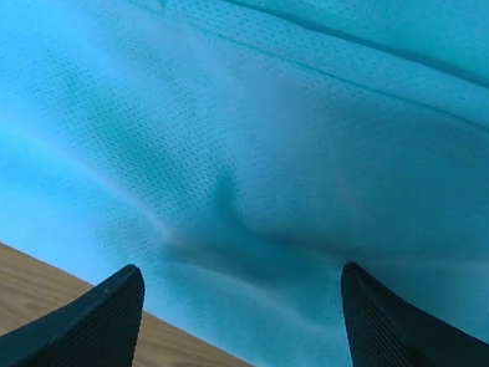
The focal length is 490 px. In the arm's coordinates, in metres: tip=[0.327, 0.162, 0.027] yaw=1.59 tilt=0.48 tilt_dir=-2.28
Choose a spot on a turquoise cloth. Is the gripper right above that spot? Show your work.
Turquoise cloth: at (238, 102)
Spot straight below the gripper: (246, 264)
Gap right in the picture ≈ -0.003 m
Gap up in the picture ≈ 0.050 m
Picture right, in the arm's axes = (cos(yaw), sin(yaw)) = (cos(1.59), sin(1.59)) = (-0.019, 1.000)
Picture up, in the arm's axes = (-sin(yaw), cos(yaw)) = (-1.000, -0.019)
Move = gap right · picture right + gap up · picture up = -0.003 · (-0.019, 1.000) + 0.050 · (-1.000, -0.019) = (-0.050, -0.004) m
Goal = tip + move = (0.327, 0.162) + (-0.050, -0.004) = (0.277, 0.158) m
Length of the move = √((-0.050)² + (-0.004)²) = 0.050 m
Lined up (within 0.02 m)? 0.050 ≥ 0.02, so no
